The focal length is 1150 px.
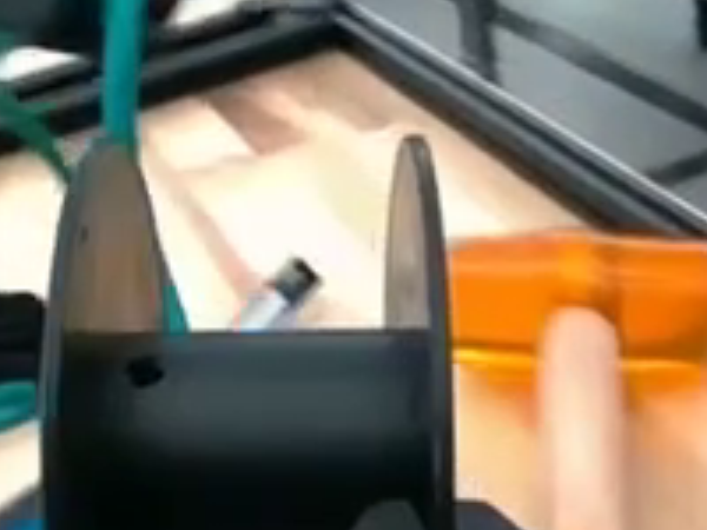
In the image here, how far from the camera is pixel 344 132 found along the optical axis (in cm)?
65.0

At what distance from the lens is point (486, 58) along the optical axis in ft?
7.587

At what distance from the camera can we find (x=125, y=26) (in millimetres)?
197

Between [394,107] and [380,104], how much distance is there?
11mm

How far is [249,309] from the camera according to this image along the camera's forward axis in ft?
1.581

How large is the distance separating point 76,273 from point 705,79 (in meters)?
2.442

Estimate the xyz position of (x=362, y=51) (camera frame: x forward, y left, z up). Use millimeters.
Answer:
(727, -5, 131)

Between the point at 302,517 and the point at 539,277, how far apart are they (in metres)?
0.301

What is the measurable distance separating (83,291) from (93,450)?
0.017m

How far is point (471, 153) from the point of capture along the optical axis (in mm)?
600

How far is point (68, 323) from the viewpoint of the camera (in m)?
0.119

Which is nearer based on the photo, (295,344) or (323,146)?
(295,344)

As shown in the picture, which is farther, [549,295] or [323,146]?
[323,146]

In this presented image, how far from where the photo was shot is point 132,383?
0.122m

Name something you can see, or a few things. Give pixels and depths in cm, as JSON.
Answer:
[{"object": "black spool", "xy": [245, 415], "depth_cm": 11.9}]

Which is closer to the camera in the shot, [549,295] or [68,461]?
[68,461]

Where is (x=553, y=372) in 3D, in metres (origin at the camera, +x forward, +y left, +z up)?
(0.385, -0.066, -0.037)

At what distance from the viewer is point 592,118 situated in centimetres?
233.9
